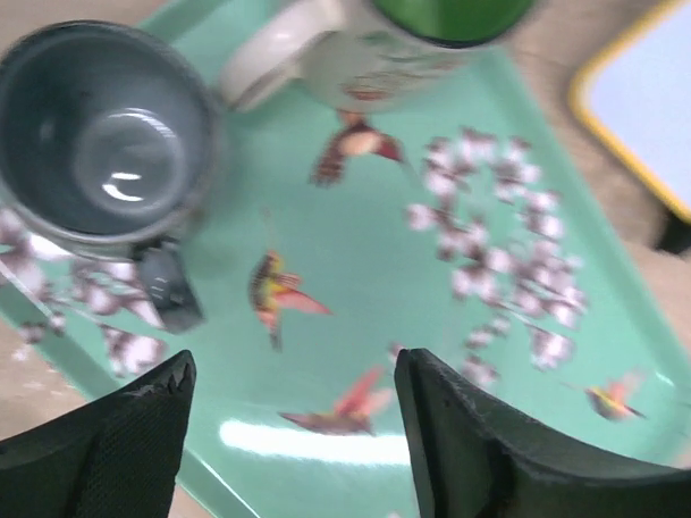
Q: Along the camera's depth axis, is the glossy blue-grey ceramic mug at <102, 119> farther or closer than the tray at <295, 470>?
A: closer
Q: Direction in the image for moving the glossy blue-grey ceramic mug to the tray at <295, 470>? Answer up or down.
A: down
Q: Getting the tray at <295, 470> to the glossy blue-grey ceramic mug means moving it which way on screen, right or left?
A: left
